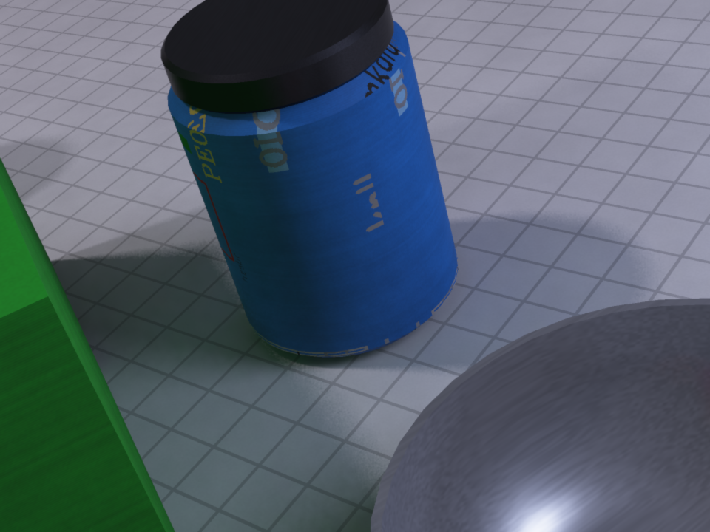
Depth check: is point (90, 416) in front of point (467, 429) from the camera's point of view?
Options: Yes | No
Yes
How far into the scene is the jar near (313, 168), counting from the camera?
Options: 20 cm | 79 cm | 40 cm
40 cm
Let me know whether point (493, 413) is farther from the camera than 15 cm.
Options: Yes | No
Yes
